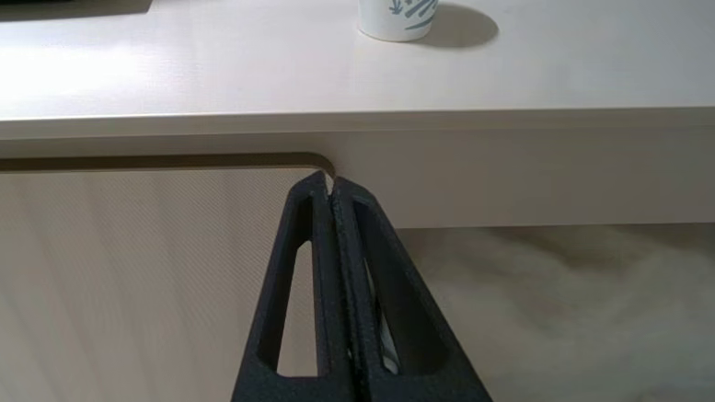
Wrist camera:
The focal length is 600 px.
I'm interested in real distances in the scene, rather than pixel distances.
Operator: From the spot at (190, 174), how far is the spot at (48, 241)? Roughly is fine.
Robot: 0.12 m
Operator: Compute the norm of the vector from the spot at (541, 159) to the spot at (486, 277). Roughly is fine.
Robot: 0.32 m
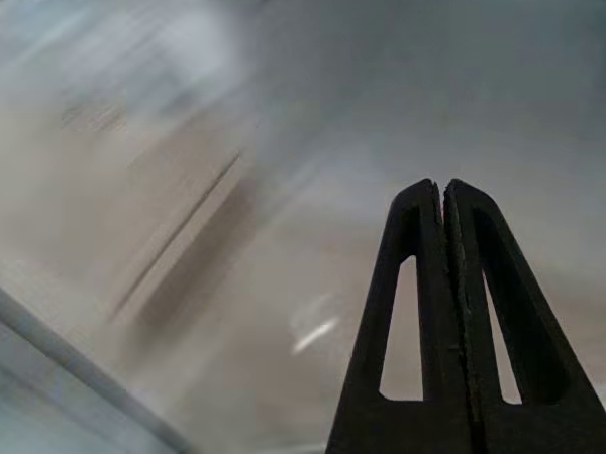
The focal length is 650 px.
Operator: From the spot at (329, 209), how far is the spot at (228, 157)? Roughly is fine.
Robot: 0.09 m
Operator: Compute the norm of the vector from the spot at (313, 422) to the spot at (328, 158). Roughly is fine.
Robot: 0.18 m
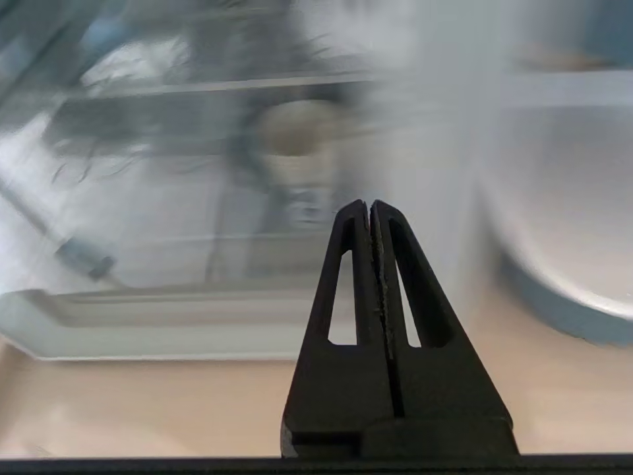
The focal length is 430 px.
Operator: From the spot at (186, 436), how far is the spot at (178, 413)? Roughly is fine.
Robot: 0.02 m
Operator: Compute the norm of the vector from the spot at (247, 432) to the spot at (578, 175). Roughly is fine.
Robot: 0.45 m
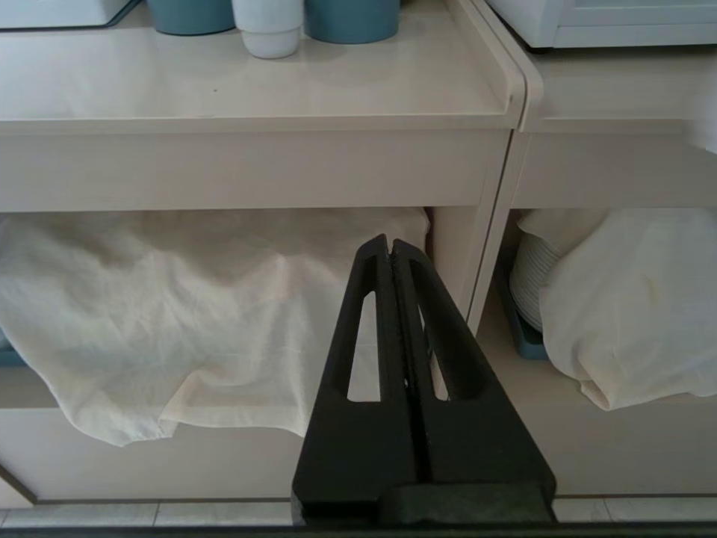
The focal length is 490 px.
Operator: From the spot at (657, 462), how far is the spot at (559, 456)? Roughly is fine.
Robot: 0.20 m
Operator: Compute the norm of the vector from the spot at (82, 339) to the spot at (612, 501). Roughly is fine.
Robot: 1.10 m
